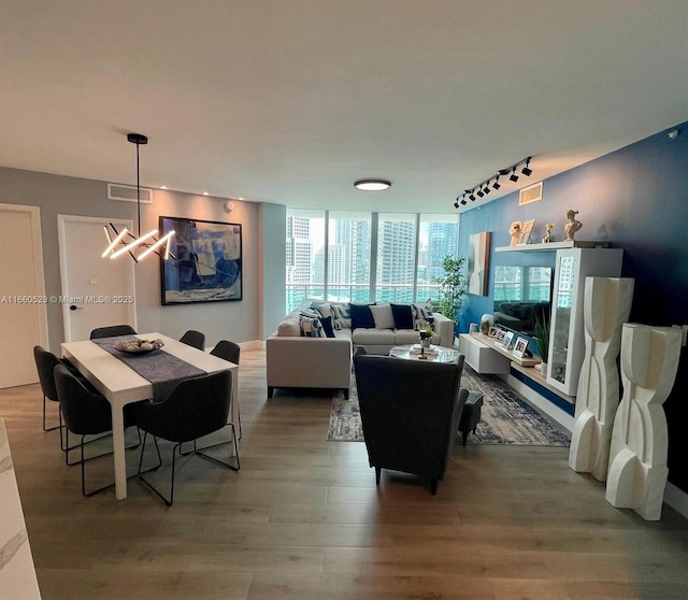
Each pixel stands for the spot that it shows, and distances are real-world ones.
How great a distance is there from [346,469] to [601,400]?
196 cm

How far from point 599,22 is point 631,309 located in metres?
2.14

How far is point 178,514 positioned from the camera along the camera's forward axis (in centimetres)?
226

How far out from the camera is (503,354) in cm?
419

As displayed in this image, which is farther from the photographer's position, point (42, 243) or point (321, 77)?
point (42, 243)

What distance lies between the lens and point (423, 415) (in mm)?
2391

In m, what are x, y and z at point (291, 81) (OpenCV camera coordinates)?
(-0.28, -1.16, 1.93)

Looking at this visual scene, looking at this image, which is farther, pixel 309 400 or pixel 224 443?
pixel 309 400

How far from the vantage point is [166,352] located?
3.24 m

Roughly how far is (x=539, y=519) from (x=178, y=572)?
2.10 m

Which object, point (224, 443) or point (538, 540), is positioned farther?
point (224, 443)

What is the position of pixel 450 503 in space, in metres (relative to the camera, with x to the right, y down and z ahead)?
(0.71, 1.35, 2.41)

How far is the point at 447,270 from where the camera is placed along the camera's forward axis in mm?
6543

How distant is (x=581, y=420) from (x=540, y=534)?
3.43ft

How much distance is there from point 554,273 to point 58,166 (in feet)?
17.1

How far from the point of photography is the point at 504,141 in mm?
2834

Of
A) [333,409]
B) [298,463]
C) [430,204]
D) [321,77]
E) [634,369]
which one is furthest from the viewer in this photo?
[430,204]

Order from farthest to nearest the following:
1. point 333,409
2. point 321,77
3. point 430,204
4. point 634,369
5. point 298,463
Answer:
point 430,204, point 333,409, point 298,463, point 634,369, point 321,77

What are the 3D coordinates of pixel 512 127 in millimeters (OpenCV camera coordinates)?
(1176, -1206, 2541)

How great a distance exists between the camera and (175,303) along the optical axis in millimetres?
5324

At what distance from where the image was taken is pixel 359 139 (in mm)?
2820

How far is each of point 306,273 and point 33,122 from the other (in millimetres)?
4938

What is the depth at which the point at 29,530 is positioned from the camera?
211cm
